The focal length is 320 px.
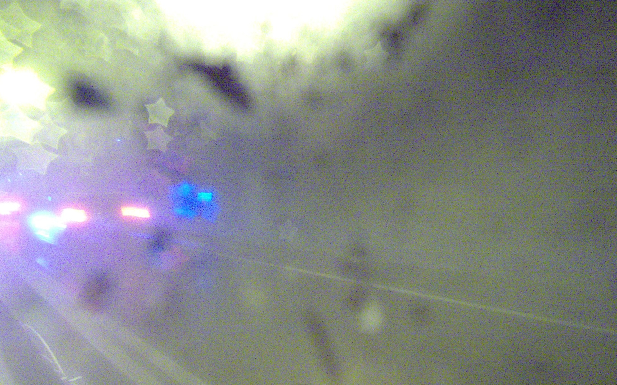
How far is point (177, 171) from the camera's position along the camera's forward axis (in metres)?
13.1

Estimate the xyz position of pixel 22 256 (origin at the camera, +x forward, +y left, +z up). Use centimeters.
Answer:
(822, 721, -163)

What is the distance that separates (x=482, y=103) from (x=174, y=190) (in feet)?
38.2

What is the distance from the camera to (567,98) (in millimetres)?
4987

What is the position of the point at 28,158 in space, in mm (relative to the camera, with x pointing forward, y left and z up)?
(26201, 22504, 2574)

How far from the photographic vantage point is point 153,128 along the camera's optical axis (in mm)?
13554

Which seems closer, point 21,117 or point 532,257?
point 532,257

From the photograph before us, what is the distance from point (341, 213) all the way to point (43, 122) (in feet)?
50.8

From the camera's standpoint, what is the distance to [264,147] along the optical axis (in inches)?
376

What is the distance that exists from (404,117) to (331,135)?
187cm

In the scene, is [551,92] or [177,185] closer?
[551,92]

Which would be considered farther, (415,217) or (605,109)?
(415,217)

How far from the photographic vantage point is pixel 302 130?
850 cm

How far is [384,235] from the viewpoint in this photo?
689cm

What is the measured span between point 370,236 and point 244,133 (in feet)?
17.6

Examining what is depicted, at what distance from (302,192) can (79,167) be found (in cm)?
2033

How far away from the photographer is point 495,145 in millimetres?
5659

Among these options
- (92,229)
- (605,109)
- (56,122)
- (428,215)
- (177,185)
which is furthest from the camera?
(56,122)

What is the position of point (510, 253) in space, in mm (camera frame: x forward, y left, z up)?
(5378, -3473, -1011)

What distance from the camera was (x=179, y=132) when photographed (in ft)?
41.3

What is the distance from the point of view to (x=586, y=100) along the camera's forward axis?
4.82m

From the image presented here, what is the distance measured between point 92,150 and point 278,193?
51.4 feet

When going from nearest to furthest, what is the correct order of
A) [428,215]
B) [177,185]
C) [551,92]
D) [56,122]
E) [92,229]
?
[551,92] < [428,215] < [92,229] < [177,185] < [56,122]
